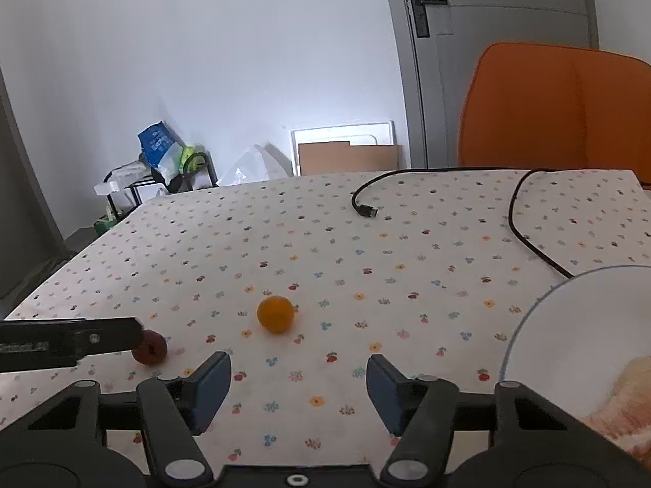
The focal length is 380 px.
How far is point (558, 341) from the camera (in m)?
0.157
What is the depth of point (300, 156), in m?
1.670
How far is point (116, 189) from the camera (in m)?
1.837
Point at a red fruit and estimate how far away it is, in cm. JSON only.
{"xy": [152, 352], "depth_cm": 23.9}
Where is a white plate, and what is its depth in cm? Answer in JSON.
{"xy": [576, 341], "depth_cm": 15.9}
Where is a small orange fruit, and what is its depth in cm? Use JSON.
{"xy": [276, 313], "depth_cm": 24.3}
